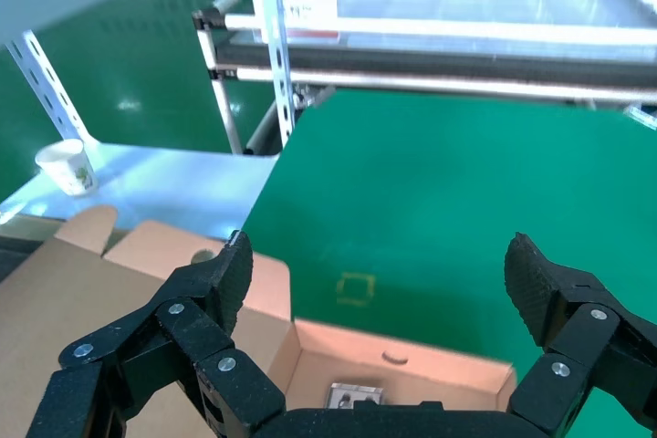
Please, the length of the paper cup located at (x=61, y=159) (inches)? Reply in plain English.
The longest visible dimension of the paper cup located at (x=61, y=159) is 3.5 inches.
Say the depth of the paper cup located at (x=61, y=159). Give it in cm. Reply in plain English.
In camera coordinates, the paper cup located at (x=61, y=159) has a depth of 62.5 centimeters.
